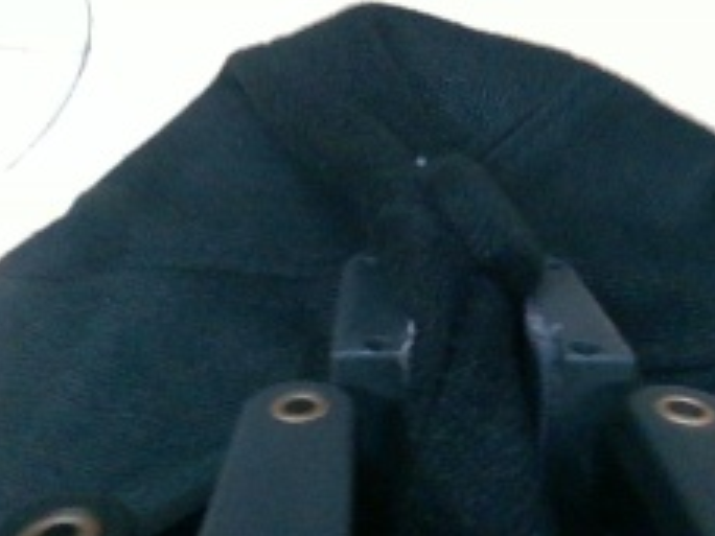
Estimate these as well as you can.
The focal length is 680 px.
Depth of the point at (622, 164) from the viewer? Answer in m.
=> Approx. 0.147 m
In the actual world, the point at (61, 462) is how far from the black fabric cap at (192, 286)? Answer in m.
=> Approx. 0.042 m
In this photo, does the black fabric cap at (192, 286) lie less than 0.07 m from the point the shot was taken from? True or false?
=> False
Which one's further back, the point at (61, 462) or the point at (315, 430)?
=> The point at (61, 462)
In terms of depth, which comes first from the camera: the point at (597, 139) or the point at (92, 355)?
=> The point at (92, 355)
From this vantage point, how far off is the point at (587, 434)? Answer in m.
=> Approx. 0.076 m
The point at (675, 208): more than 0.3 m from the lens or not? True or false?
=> False
